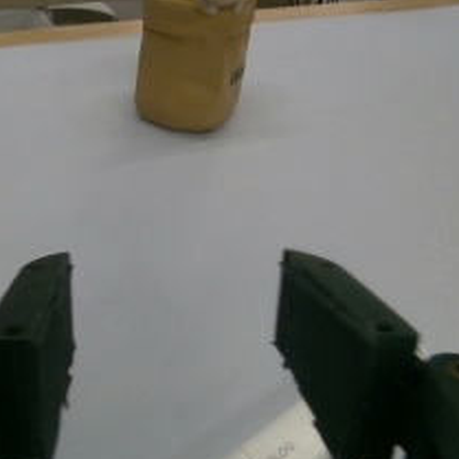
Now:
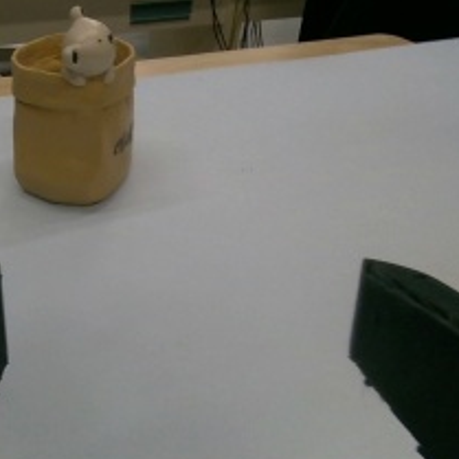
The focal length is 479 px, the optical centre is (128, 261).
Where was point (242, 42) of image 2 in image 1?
[318, 1]
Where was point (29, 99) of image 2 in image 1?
[161, 28]
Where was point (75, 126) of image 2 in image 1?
[201, 54]
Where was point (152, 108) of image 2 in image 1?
[251, 53]
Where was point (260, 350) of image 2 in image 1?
[368, 257]
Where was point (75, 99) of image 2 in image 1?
[205, 28]
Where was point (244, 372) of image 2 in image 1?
[354, 272]
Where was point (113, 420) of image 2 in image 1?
[241, 299]
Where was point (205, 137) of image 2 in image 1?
[305, 80]
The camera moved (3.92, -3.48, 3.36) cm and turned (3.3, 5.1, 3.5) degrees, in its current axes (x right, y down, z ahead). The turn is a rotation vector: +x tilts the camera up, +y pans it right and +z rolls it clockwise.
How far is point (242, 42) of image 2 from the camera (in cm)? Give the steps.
Same point in image 1: (318, 1)
Lens distortion: small
With the camera's turn undone = (318, 1) rotated by (-3.3, -5.1, -3.5) degrees = (251, 33)
Disparity in x = 251 - 242 = 9 px, too small to triangulate
Estimated depth ≈ 166.2 cm
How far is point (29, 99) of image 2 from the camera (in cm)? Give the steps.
Same point in image 1: (161, 28)
Lens distortion: small
With the camera's turn undone = (161, 28) rotated by (-3.3, -5.1, -3.5) degrees = (105, 61)
Disparity in x = 105 - 29 = 76 px
Pixels from centre = 105 - 128 = -23 px
Depth = (focal length × move right - pixels from centre × move ahead) / disparity = (479 × 3.92 - (-23) × 3.36) / 76 = (1877.68 - (-77.28)) / 76 = 1954.96 / 76 = 25.7 cm
